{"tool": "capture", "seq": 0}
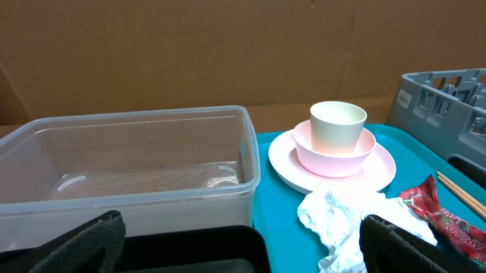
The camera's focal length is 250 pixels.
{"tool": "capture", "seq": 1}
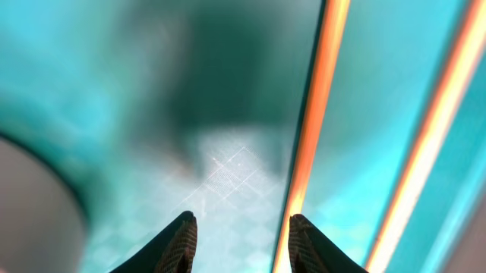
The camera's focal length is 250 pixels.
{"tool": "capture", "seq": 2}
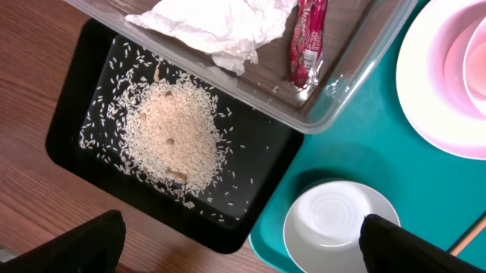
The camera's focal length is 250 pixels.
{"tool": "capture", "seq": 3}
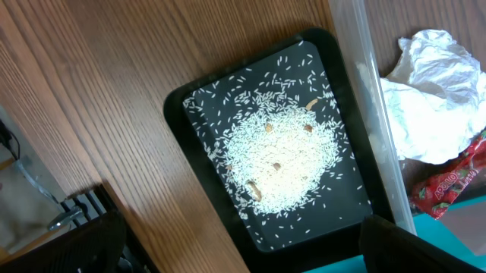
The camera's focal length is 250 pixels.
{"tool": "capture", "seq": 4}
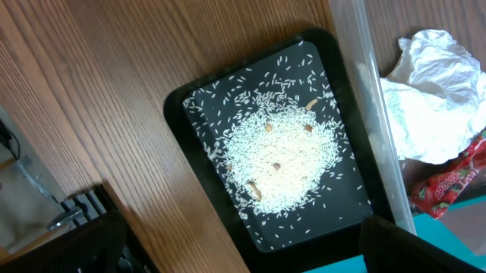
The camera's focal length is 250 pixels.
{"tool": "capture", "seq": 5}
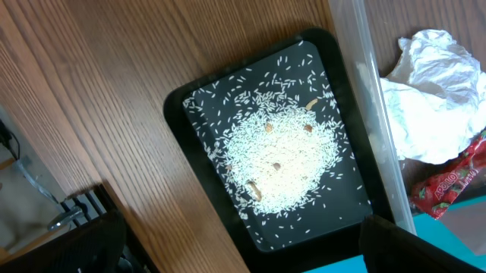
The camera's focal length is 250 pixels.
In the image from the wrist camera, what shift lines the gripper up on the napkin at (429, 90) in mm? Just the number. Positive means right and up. [171, 12]
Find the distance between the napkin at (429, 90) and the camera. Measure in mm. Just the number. 225
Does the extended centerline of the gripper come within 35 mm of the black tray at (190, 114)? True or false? false
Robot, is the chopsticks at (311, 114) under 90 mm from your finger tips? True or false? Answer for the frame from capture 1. true
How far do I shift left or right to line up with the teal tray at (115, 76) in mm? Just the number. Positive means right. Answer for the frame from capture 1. -48
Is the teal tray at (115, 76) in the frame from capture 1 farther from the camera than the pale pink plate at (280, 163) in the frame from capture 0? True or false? false
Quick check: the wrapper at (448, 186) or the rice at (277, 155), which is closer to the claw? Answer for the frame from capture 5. rice
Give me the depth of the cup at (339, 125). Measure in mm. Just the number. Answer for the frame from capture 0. 323
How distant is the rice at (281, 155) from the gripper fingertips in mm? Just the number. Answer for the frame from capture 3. 216
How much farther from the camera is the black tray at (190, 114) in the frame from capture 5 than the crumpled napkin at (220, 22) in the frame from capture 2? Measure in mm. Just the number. 57
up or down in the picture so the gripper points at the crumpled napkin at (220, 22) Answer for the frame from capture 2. up
